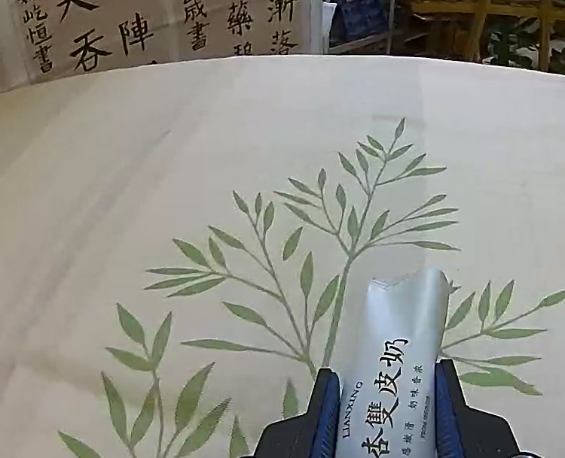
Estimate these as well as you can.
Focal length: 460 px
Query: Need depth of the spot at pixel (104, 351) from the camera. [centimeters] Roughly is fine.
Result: 17 cm
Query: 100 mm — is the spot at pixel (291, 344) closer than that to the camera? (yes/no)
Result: No
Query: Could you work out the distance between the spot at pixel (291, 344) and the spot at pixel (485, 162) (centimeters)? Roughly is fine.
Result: 15 cm
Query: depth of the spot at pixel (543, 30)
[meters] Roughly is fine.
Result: 1.03 m
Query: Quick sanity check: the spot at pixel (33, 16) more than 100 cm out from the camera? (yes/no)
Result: No
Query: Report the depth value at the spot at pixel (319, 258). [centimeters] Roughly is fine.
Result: 19 cm
